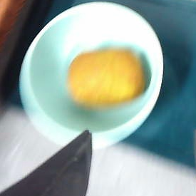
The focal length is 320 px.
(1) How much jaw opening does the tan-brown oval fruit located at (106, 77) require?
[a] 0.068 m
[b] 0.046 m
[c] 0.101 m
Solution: a
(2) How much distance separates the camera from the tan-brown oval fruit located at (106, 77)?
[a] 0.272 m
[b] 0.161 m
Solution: a
